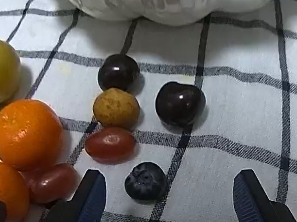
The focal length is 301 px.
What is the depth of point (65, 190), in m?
0.16
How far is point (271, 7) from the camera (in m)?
0.23
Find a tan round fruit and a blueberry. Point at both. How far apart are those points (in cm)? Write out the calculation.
Tan round fruit: at (116, 107), depth ≈ 17.0 cm
Blueberry: at (146, 181), depth ≈ 15.1 cm
Difference in the image plane ≈ 4.2 cm
Depth difference = 17.0 − 15.1 = 1.9 cm
Distance = √(difference in the image plane² + depth difference²) = √(4.2² + 1.9²) = 4.6 cm
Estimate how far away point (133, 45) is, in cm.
22.6
